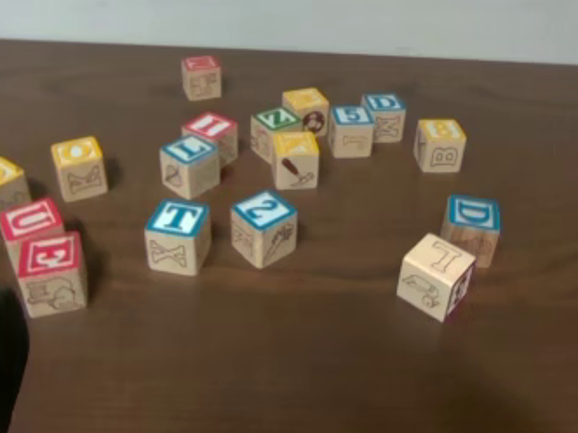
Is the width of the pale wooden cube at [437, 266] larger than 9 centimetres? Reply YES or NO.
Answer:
NO.
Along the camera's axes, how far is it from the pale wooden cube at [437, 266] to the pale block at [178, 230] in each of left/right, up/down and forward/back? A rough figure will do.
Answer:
14 centimetres to the left; 2 centimetres up; 1 centimetre forward.
